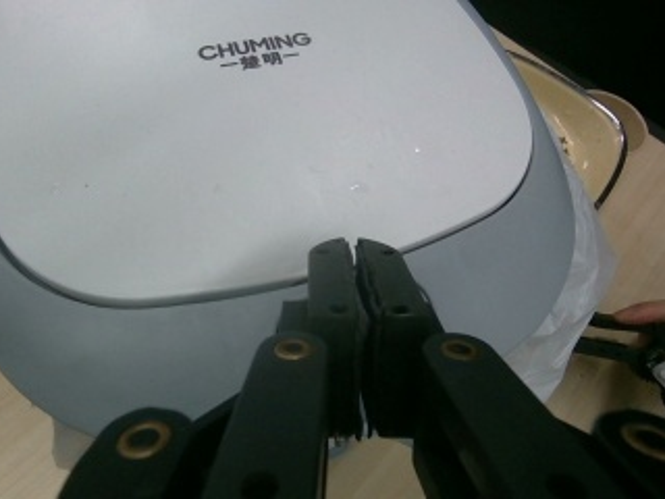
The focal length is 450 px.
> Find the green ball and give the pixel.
This photo doesn't show any green ball.
